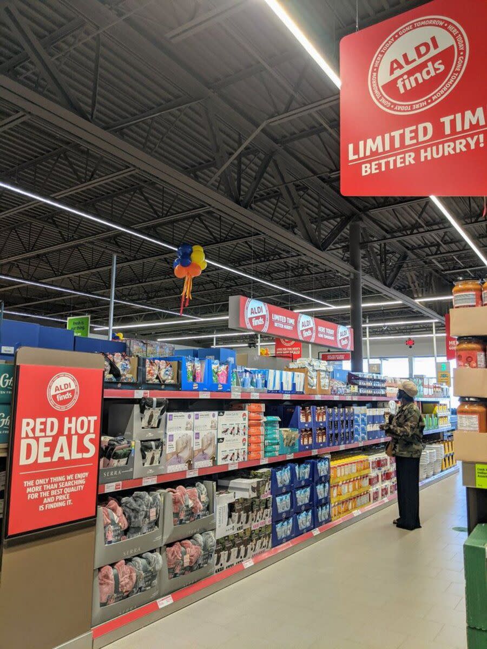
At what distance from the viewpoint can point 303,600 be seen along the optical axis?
3.92 metres

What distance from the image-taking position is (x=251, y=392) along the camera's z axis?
469 cm

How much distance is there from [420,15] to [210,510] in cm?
374

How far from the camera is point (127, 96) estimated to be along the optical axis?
287 inches

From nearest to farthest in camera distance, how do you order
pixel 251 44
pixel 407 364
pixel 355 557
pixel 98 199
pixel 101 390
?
pixel 101 390, pixel 355 557, pixel 251 44, pixel 98 199, pixel 407 364

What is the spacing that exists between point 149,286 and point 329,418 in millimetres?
14918

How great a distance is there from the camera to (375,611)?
3730mm

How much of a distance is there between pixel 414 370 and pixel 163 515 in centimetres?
2549

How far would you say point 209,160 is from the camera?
30.9 feet

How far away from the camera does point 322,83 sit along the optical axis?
6848mm

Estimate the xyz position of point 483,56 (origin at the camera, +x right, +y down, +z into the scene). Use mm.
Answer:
(1163, -1300, 2363)

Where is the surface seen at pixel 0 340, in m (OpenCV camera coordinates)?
(-1.58, 0.10, 3.17)

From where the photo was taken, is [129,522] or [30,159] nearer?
[129,522]

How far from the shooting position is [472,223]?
11.1m

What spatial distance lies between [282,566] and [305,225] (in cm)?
687

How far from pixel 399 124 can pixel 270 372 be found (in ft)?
10.1

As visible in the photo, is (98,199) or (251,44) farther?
(98,199)

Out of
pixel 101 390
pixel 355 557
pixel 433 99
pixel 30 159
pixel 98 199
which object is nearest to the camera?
pixel 433 99

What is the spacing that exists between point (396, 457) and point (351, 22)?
539 cm

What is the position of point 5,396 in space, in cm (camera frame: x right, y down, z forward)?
(-137, 41, 280)

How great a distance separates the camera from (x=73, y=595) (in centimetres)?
290

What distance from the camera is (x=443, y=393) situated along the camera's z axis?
1201 cm

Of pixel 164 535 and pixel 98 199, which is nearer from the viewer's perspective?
pixel 164 535
